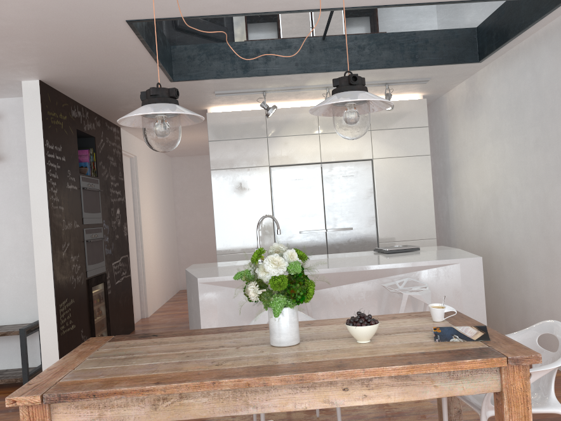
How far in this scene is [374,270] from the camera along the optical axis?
4.18 meters

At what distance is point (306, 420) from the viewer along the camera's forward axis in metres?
3.52

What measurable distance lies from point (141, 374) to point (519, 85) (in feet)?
12.3

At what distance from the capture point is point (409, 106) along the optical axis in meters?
6.12

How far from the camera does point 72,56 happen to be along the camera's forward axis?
3.98 meters

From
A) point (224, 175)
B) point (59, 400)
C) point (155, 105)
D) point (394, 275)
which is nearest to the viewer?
point (59, 400)

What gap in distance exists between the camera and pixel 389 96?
5.41 metres

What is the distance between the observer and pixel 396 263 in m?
4.19

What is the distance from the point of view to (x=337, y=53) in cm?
488

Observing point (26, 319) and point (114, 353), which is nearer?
point (114, 353)

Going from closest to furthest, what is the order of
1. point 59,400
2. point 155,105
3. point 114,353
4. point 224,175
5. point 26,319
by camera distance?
point 59,400 < point 155,105 < point 114,353 < point 26,319 < point 224,175

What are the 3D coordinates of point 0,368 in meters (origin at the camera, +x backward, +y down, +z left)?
(-5.05, 1.41, 2.50)

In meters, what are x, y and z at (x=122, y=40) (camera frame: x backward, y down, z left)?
(-3.71, -1.11, 1.04)

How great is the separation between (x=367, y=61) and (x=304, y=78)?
583 millimetres

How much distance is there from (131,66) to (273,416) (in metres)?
2.75

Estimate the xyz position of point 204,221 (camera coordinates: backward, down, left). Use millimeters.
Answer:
(-10652, 216, 1432)

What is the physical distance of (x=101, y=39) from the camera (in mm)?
3646

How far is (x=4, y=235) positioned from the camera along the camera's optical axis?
16.6 ft

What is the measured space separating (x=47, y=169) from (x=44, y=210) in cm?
33

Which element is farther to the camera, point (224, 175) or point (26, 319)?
point (224, 175)

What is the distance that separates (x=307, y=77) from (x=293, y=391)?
3.56 meters

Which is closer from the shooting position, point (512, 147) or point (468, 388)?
point (468, 388)

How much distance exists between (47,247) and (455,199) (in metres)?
4.15
